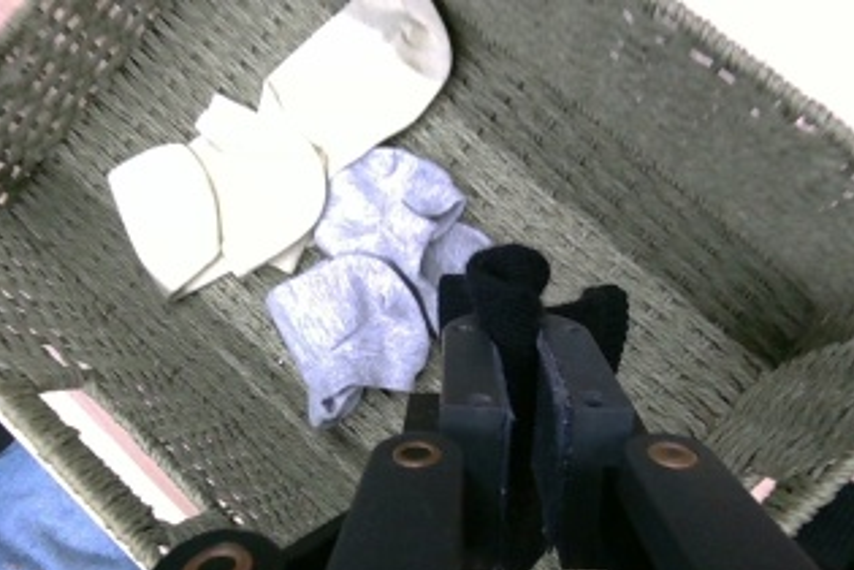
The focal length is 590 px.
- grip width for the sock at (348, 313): 7 cm
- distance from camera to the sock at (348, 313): 29 cm
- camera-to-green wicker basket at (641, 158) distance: 29 cm
